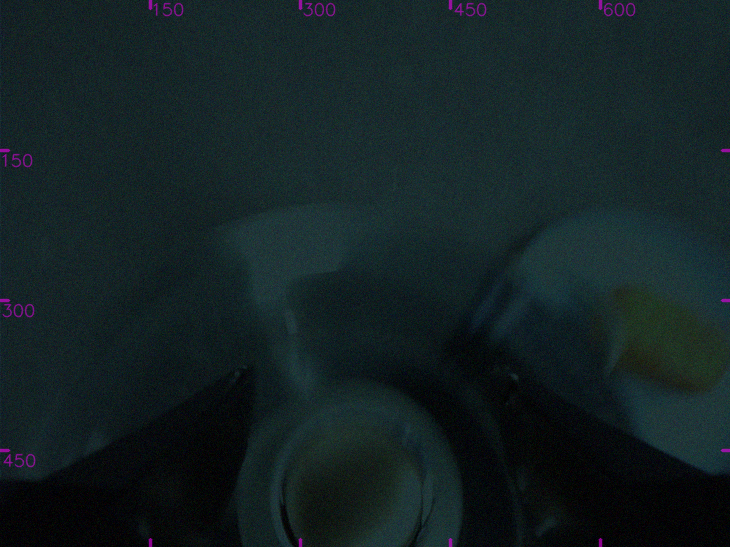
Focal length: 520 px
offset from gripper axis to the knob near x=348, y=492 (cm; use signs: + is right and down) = [-0.7, +3.5]
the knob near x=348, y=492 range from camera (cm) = 14.3
